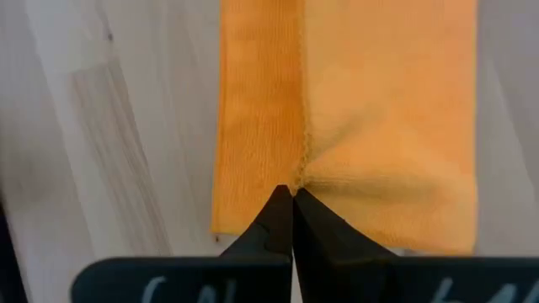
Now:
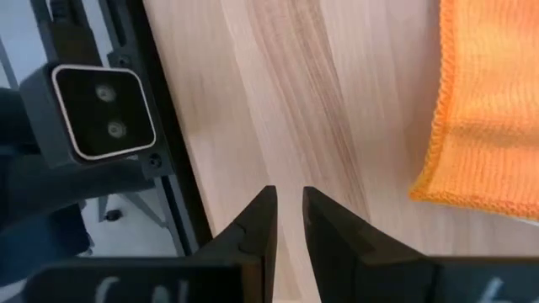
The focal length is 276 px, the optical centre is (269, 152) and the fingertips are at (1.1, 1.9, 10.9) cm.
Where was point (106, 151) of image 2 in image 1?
out of view
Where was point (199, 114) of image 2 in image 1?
[25, 195]
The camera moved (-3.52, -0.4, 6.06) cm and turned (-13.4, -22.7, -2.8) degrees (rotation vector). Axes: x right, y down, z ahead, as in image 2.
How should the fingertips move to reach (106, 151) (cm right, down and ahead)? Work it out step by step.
Match in image 1: out of view, so can't triangulate
Estimated depth ≈ 12.5 cm
Right of the camera = (x - centre x) * depth / focal length = (106 - 269) * 12.5 / 276 = -7.4 cm
Down from the camera = (y - centre y) * depth / focal length = (151 - 152) * 12.5 / 276 = 0.0 cm
Offset = (right, down, depth) - fingertips = (-7.4, 0.0, 12.5) - (1.1, 1.9, 10.9) = (-8.5, -1.9, 1.6) cm
Between the fingers? no
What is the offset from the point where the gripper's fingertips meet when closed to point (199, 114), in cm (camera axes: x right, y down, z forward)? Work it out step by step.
Match in image 1: (25, 195)
Lens distortion: small, but the shift is too small to rely on once the turn is undone
Estimated depth ≈ 15.5 cm
Right of the camera = (x - centre x) * depth / focal length = (199 - 269) * 15.5 / 276 = -3.9 cm
Down from the camera = (y - centre y) * depth / focal length = (114 - 152) * 15.5 / 276 = -2.1 cm
Offset = (right, down, depth) - fingertips = (-3.9, -2.1, 15.5) - (1.1, 1.9, 10.9) = (-5.0, -4.0, 4.6) cm
Between the fingers? no
